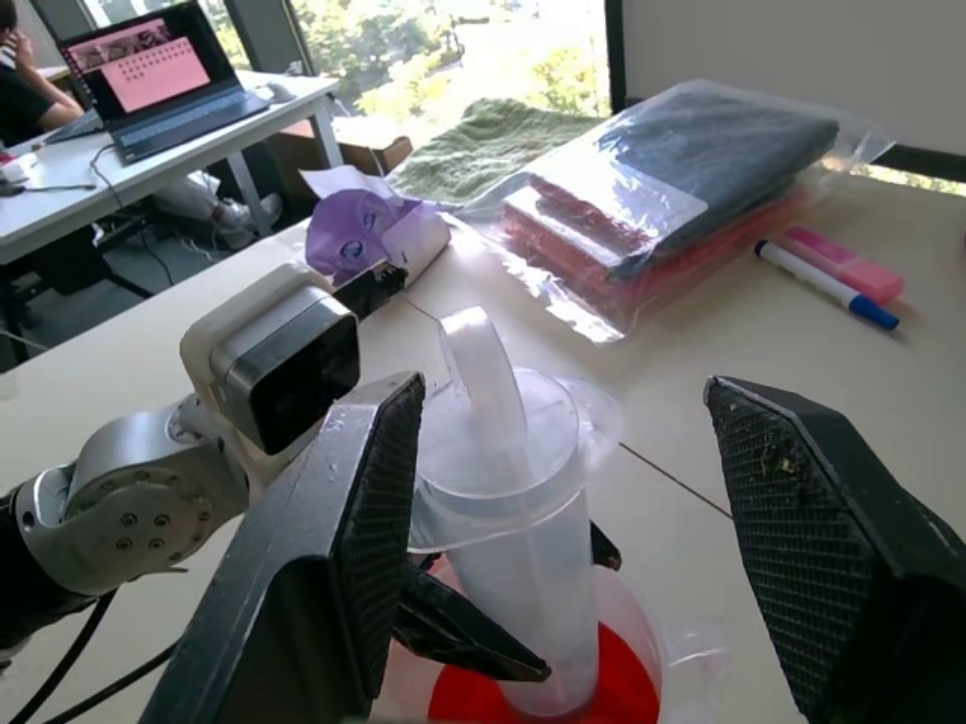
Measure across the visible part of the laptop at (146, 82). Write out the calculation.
Physical size ≈ 33.7 cm
Endpoints: (90, 105), (224, 51)
Apparent size = √((224 − 90)² + (105 − 51)²) = 144 px
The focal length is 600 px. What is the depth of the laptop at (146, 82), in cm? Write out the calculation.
Distance from the camera = focal length × physical size ÷ apparent size = 600 × 33.7 ÷ 144 = 140.4 cm
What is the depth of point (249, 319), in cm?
16.1
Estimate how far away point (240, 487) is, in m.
0.243
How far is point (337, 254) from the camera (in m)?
0.590
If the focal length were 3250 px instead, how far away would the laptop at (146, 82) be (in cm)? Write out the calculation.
Distance from the camera = focal length × physical size ÷ apparent size = 3250 × 33.7 ÷ 144 = 760.6 cm
